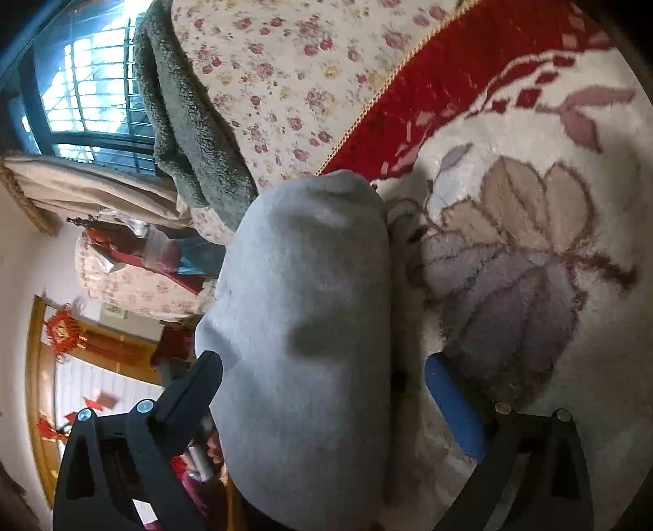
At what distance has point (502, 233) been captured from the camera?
9.6 centimetres

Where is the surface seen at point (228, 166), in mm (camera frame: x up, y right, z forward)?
(266, -217, 503)

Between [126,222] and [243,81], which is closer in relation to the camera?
[243,81]

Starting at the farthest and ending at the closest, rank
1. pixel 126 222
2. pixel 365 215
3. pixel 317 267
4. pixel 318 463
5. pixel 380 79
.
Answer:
pixel 126 222, pixel 380 79, pixel 365 215, pixel 317 267, pixel 318 463

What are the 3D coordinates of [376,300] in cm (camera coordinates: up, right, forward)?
(-1.0, 2.9, 13.5)

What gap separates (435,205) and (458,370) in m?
0.11

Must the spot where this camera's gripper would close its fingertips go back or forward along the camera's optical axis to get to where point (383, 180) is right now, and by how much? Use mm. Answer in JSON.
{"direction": "forward", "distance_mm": 132}

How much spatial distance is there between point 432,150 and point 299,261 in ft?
0.47

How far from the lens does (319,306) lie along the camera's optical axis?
0.407 feet

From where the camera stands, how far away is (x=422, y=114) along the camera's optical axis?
193 mm

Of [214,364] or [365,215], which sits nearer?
[214,364]

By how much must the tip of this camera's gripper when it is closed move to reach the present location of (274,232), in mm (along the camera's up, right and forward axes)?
(64, -28, 7)

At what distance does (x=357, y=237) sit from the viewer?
140 mm

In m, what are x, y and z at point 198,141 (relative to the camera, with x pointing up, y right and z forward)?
(0.306, -0.270, 0.436)

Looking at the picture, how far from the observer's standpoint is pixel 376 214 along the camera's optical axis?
15.9cm

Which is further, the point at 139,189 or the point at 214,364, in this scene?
the point at 139,189

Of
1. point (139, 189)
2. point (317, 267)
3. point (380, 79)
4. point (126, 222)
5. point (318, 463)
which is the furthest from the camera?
point (126, 222)

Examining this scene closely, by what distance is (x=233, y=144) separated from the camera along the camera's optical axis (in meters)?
0.49

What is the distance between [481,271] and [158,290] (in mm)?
1763

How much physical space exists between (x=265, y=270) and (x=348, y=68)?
0.940ft

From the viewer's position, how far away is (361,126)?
28.1 cm

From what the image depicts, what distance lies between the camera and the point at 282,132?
0.38 metres

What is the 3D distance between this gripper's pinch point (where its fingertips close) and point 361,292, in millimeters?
36

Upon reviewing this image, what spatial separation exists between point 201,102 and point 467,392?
592 millimetres

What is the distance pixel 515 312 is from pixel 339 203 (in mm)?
111

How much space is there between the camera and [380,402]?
11.7 centimetres

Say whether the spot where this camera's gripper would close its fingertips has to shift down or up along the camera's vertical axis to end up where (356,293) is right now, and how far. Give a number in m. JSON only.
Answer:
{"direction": "up", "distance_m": 0.031}
